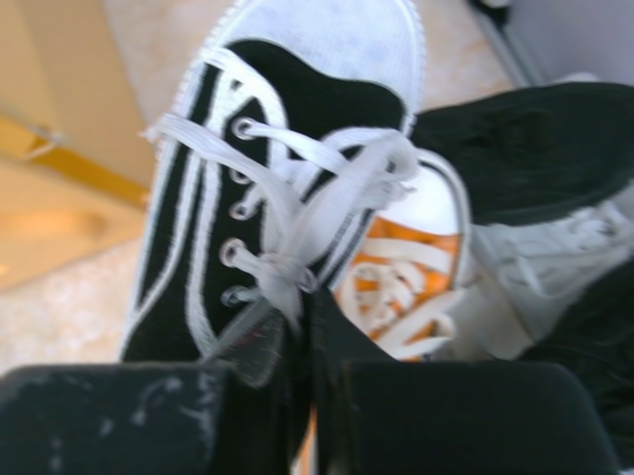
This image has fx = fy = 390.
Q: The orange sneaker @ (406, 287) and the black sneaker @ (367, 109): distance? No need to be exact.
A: Estimated: 0.12 m.
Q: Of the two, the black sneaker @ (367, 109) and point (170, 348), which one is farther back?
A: The more distant is the black sneaker @ (367, 109).
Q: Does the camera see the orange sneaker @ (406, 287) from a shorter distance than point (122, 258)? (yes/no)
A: yes
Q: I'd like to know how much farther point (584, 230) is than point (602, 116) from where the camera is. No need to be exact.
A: Point (584, 230) is 0.04 m farther back.
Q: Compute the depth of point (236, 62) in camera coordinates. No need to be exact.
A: Roughly 0.15 m from the viewpoint.
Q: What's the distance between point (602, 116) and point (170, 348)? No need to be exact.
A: Somewhere around 0.29 m.
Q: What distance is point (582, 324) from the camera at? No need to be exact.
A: Depth: 0.24 m.
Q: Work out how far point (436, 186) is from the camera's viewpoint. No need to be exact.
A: 0.25 m from the camera.
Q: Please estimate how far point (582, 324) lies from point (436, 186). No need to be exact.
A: About 0.12 m apart.
